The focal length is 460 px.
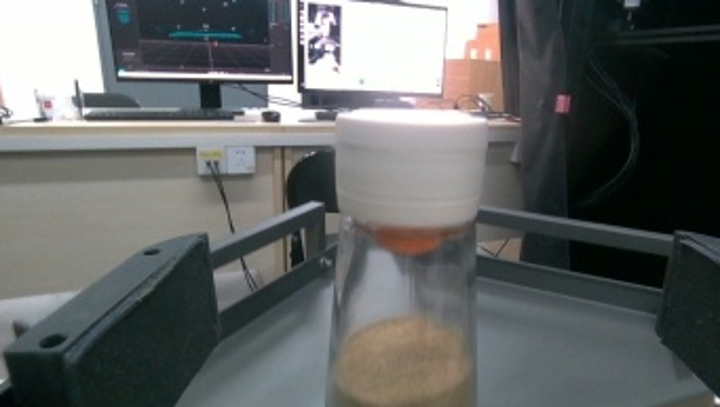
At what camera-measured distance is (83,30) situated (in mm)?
3071

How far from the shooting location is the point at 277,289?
1.054ft

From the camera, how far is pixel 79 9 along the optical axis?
304.2 cm

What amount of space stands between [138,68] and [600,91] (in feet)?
5.11

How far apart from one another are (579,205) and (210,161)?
1206 mm

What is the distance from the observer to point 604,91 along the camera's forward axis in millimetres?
1433

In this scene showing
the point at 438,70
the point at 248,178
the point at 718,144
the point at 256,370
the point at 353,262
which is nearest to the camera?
the point at 353,262

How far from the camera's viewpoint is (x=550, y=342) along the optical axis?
270 millimetres

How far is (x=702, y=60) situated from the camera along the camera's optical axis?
1.22m

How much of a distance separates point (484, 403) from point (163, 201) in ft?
4.64

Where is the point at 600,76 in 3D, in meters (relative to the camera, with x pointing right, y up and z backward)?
(0.772, 0.406, -1.431)

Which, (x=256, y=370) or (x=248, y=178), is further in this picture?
(x=248, y=178)

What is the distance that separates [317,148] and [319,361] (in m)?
1.37

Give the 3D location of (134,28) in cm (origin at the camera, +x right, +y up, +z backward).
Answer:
(-76.0, 59.1, -161.5)

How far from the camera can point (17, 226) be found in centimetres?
134.3

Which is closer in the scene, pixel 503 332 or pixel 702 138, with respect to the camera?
pixel 503 332

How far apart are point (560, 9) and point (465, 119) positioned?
1.47 metres

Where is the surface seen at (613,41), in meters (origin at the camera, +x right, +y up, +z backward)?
(0.770, 0.494, -1.355)

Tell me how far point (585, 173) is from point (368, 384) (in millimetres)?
1503

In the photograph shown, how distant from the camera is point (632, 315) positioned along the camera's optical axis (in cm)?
29.8

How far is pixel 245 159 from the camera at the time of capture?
1512 millimetres

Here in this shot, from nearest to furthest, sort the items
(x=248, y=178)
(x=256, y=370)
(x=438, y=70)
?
(x=256, y=370) < (x=248, y=178) < (x=438, y=70)

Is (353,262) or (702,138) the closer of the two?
(353,262)
